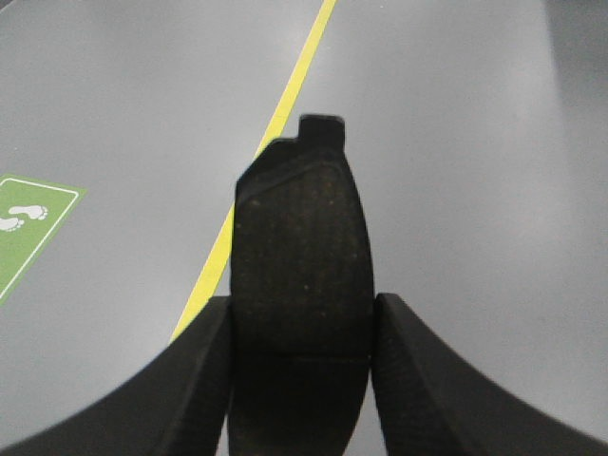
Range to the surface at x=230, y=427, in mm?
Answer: Around 125 millimeters.
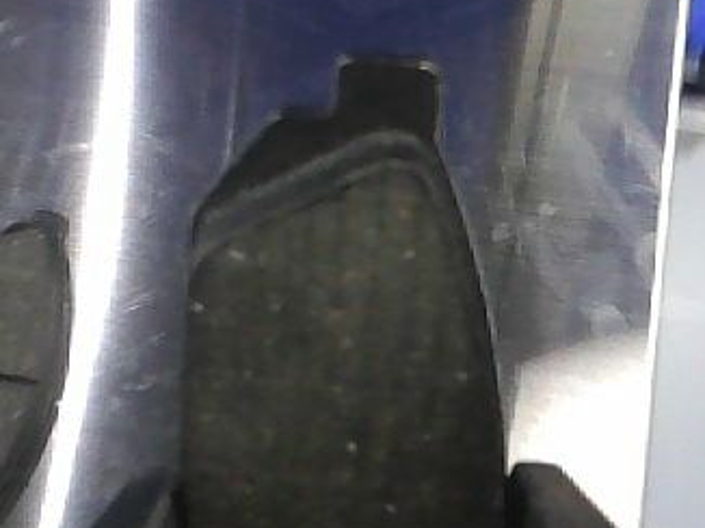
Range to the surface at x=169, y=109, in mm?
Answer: Around 371 millimeters.
